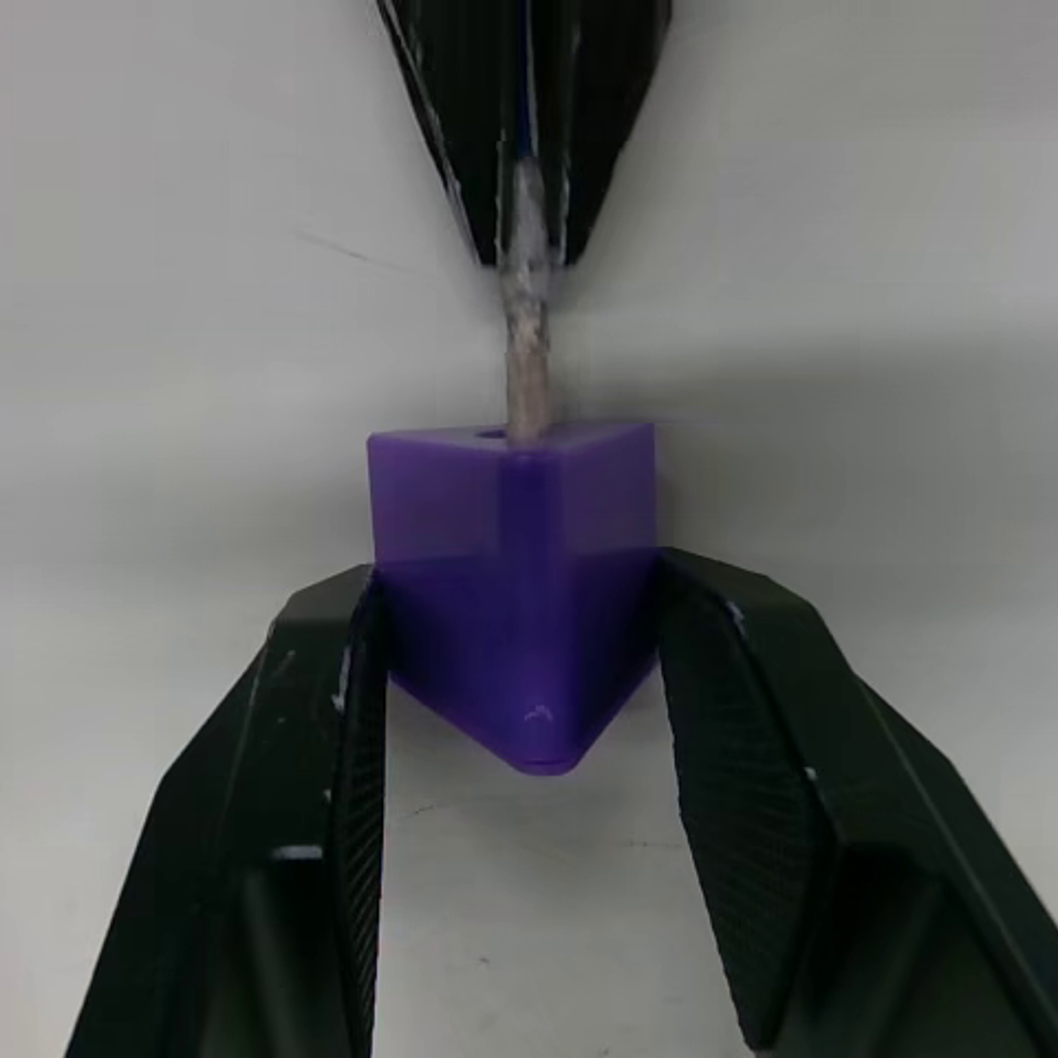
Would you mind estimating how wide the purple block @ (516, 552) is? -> 2.7 cm
